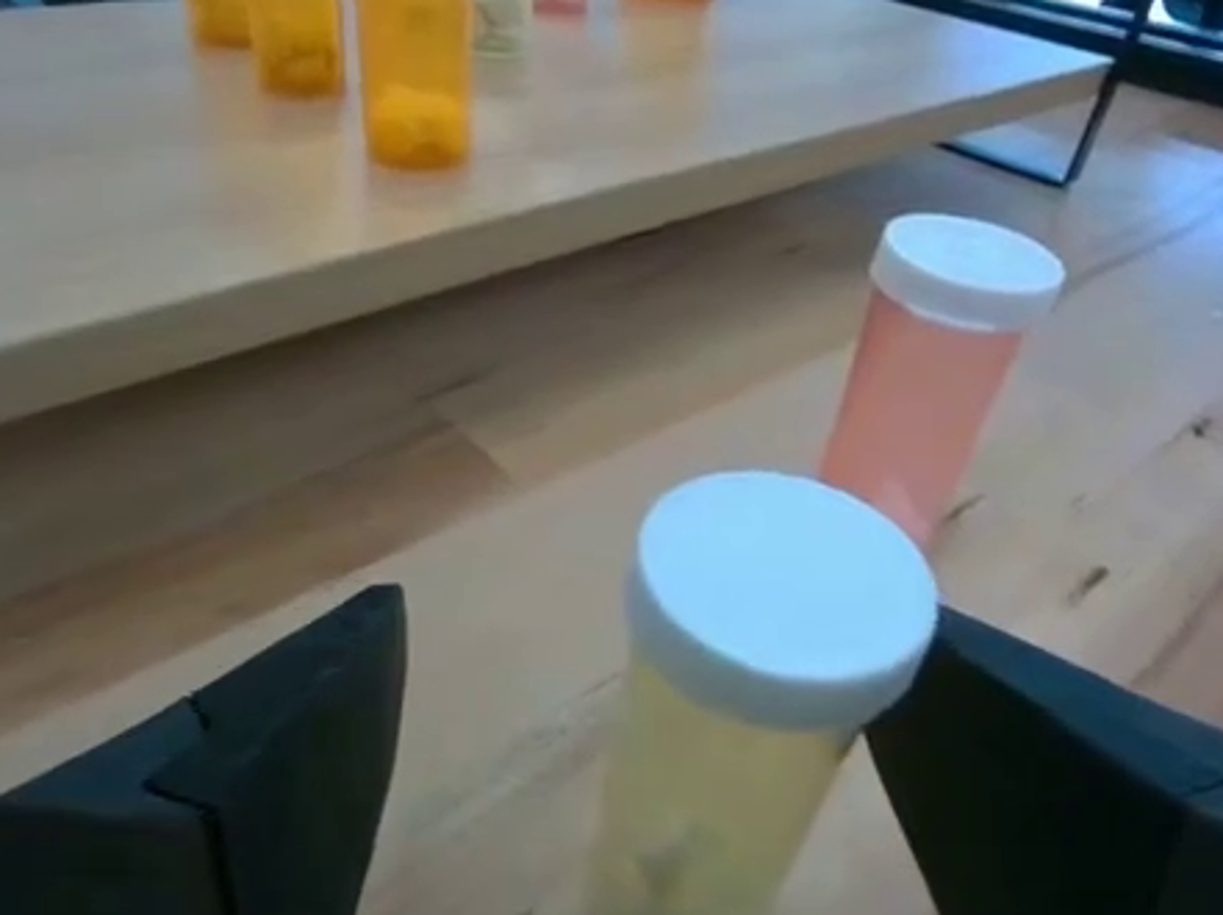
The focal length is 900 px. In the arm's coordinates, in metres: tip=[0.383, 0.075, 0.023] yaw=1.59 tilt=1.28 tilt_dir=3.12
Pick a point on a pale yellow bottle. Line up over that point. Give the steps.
Pale yellow bottle: pixel (755, 686)
Going straight down, the gripper lands at: (587, 777)
Offset right in the image ≈ 0.004 m
Offset up in the image ≈ -0.030 m (as if seen from straight overhead; perspective puts the point's pixel above the landing spot)
Image right, in the arm's axes = (cos(yaw), sin(yaw)) = (cos(1.59), sin(1.59)) = (-0.019, 1.000)
Image up, in the arm's axes = (-sin(yaw), cos(yaw)) = (-1.000, -0.019)
Move = offset right × image right + offset up × image up = 0.004 × (-0.019, 1.000) + (-0.030) × (-1.000, -0.019) = (0.030, 0.005) m
New position = tip + move = (0.383, 0.075) + (0.030, 0.005) = (0.413, 0.080) m
Distance to move = √(0.030² + 0.005²) = 0.030 m
Lined up already (within 0.02 m)? 0.030 ≥ 0.02, so no
